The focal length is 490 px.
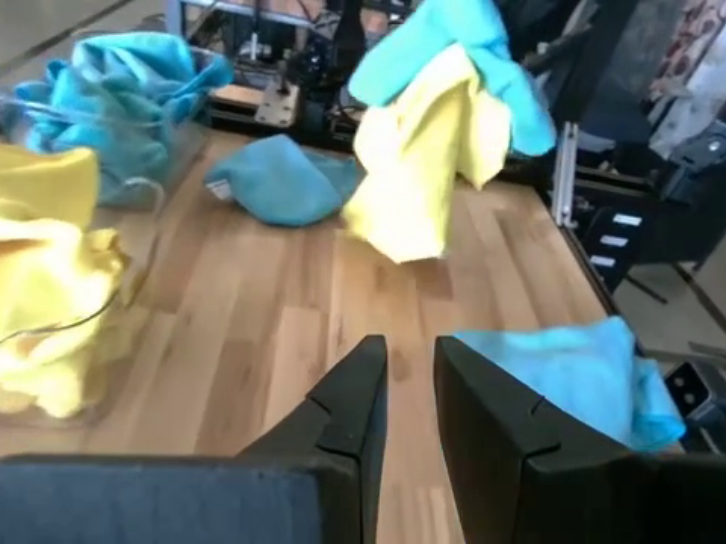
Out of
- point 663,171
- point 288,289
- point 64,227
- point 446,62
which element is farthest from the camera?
point 663,171

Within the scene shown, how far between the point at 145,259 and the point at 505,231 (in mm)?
439

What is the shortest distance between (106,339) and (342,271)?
0.250 meters

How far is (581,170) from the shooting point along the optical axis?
2.671 ft

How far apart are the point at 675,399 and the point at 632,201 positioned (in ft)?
1.511

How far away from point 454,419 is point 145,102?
552mm

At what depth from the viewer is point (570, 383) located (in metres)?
0.404

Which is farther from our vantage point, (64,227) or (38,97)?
(38,97)

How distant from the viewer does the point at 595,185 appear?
79.1 cm

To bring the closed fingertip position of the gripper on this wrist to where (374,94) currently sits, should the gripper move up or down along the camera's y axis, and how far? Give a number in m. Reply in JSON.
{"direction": "up", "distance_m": 0.189}

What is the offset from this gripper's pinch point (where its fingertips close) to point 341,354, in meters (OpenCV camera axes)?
(-0.031, 0.052, 0.319)

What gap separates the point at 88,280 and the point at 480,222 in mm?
491

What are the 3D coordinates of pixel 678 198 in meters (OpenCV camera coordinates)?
(0.523, -0.122, 0.798)

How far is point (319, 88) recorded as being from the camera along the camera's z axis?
2.270 ft

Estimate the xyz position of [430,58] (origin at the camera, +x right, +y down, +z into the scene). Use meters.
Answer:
(0.060, -0.191, 0.435)

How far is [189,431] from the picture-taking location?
13.57 inches

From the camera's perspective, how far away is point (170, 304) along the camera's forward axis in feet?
1.422

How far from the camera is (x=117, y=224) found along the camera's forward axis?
0.505 metres

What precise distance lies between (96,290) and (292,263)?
0.791 ft

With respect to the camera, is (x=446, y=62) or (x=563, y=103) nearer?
(x=446, y=62)

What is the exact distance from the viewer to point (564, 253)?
0.638 metres

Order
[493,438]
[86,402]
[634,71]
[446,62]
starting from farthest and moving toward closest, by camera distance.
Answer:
[634,71], [446,62], [86,402], [493,438]

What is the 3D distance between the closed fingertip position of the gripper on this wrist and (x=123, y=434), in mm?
299

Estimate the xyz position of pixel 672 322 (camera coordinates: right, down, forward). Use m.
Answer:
(1.401, 0.229, 2.178)

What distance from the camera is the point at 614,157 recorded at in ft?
7.991

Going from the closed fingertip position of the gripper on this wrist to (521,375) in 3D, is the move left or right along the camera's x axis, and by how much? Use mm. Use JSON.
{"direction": "right", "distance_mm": 123}
